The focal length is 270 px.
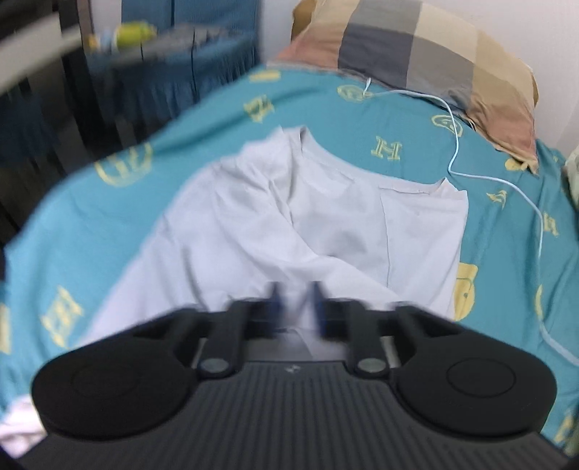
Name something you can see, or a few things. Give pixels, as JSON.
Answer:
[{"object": "white garment", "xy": [326, 217]}]

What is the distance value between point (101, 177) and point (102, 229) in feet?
0.290

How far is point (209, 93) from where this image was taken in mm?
703

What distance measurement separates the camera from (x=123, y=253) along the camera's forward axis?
0.219 metres

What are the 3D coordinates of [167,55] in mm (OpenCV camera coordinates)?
(-352, -474, 579)

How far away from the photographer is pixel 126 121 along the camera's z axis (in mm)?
758

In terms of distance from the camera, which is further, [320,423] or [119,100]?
[119,100]

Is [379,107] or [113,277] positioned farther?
[379,107]

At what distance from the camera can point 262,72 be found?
0.534 m

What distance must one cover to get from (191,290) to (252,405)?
0.405ft

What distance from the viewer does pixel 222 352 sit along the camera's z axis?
61mm

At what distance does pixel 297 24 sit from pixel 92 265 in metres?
0.869

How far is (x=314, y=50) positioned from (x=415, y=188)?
1.643ft

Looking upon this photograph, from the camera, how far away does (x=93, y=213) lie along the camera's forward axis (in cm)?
24.5

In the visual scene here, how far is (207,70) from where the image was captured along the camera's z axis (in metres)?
0.641

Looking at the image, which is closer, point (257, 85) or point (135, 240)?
point (135, 240)

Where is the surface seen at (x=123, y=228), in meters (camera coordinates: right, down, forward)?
(-0.176, 0.003, 0.238)

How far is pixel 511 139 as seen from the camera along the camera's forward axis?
0.457 m
